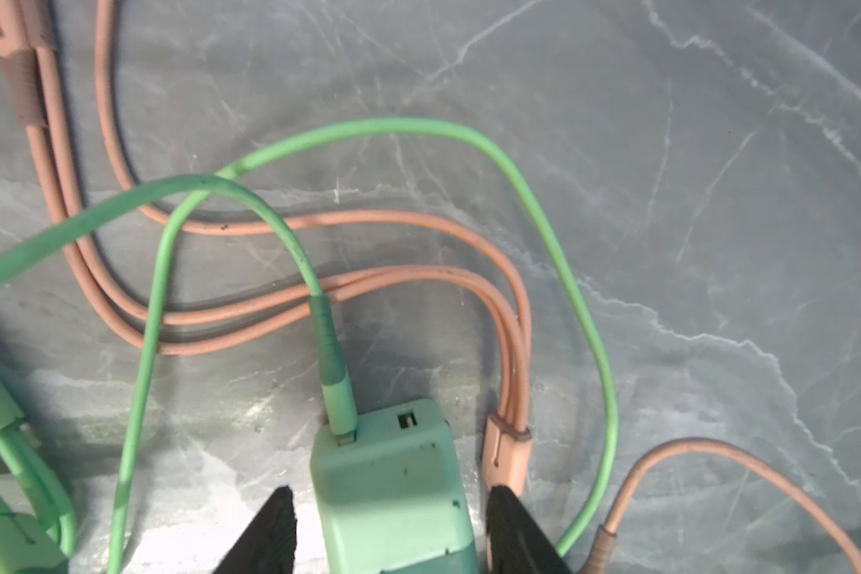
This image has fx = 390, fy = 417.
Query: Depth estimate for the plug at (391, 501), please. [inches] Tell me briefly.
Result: Maybe 3.7 inches.
